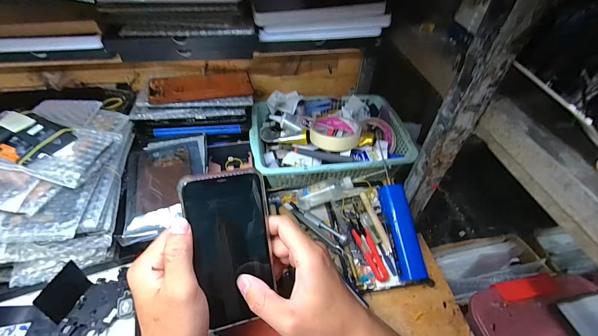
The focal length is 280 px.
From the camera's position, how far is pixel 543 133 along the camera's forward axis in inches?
10.00

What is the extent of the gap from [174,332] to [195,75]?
39.3cm

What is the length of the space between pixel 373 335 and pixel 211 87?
406 mm

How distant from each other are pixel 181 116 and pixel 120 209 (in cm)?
16.4

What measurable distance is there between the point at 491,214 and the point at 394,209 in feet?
1.28

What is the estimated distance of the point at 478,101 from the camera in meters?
0.28

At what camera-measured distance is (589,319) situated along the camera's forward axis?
0.37 meters

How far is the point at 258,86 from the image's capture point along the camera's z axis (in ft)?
1.73

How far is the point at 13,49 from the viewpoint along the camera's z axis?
1.159 feet

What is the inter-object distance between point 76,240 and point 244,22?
329mm

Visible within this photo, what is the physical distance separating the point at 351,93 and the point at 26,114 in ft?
1.62

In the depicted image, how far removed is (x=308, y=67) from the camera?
0.51 metres

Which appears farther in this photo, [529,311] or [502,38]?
[529,311]

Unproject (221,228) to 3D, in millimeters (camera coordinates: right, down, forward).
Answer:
(-74, 57, 268)

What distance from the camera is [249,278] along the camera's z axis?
263 mm

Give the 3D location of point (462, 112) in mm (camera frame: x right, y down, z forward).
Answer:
(169, -57, 291)

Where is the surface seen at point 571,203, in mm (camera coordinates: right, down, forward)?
(215, 28, 222)

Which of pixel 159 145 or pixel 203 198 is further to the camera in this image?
pixel 159 145

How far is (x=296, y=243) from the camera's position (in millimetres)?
267

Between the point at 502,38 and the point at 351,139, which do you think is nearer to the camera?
the point at 502,38

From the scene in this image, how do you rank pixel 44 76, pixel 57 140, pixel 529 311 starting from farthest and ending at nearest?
pixel 44 76
pixel 529 311
pixel 57 140

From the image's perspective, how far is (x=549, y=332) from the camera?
0.37 meters

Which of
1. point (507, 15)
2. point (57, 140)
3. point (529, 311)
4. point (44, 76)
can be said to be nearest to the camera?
point (507, 15)
